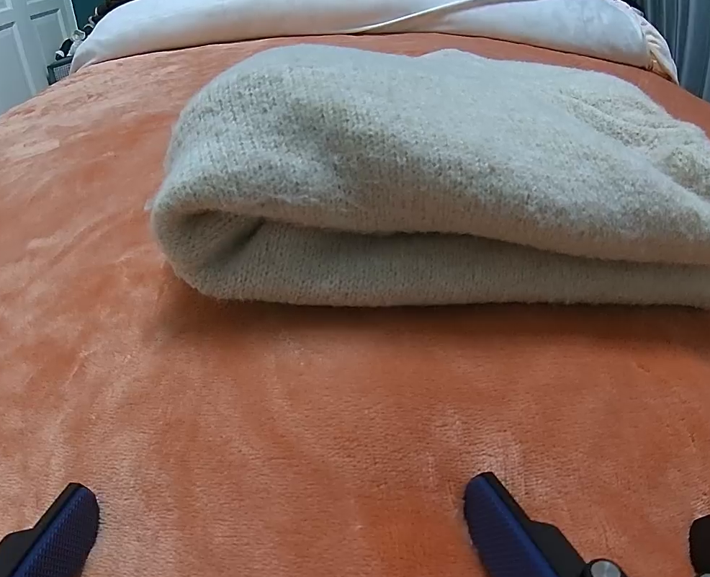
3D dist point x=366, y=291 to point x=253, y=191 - 4.7 cm
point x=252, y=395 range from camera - 12.0 cm
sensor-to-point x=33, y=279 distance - 16.4 cm
